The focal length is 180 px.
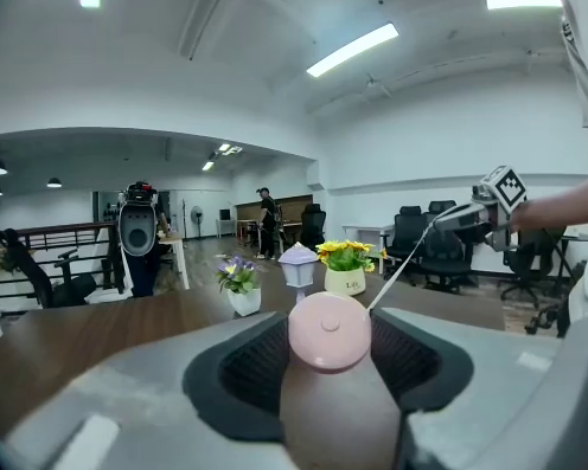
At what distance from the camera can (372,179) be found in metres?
2.710

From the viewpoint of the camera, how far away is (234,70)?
225.8 centimetres

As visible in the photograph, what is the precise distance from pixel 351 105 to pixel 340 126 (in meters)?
0.439

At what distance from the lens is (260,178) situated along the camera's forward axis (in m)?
5.170

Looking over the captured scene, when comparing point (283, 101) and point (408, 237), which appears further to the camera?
point (283, 101)

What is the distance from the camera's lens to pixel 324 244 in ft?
1.728

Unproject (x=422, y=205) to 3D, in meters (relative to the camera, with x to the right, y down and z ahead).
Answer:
(1.897, -0.421, 2.205)

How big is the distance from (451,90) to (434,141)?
2.701ft

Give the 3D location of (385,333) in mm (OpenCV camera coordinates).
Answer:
(44, 51, 77)

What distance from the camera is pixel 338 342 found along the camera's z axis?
0.084 m

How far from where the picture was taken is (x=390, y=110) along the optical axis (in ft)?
7.209

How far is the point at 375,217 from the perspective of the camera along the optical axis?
2880 millimetres

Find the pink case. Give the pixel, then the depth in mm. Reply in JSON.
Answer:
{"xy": [328, 333], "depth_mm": 88}

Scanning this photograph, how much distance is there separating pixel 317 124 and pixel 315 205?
1796mm

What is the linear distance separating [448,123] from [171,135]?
391.2 cm

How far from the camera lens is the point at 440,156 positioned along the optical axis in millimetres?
1808

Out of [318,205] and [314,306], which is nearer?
[314,306]

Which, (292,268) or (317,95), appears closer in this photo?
(292,268)
